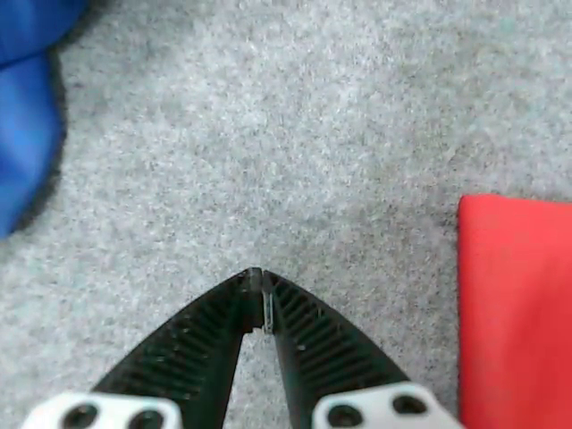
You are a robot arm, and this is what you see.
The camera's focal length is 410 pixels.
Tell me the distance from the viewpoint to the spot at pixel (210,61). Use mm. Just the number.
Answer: 150
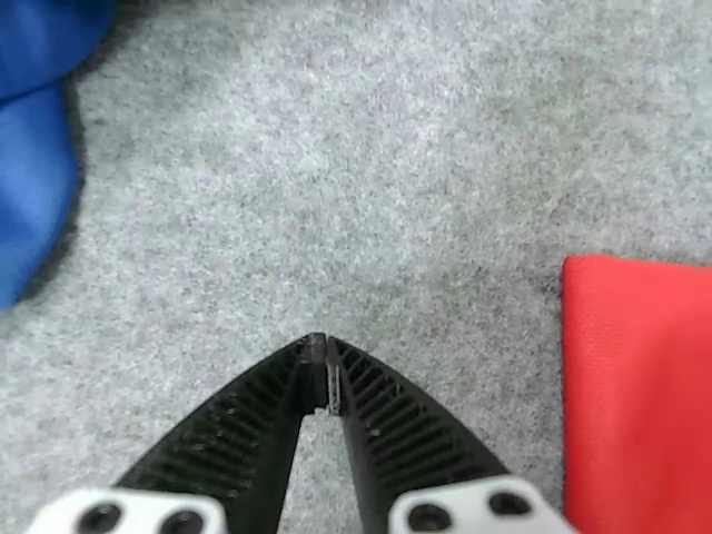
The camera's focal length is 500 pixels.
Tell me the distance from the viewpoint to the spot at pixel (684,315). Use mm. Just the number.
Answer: 144
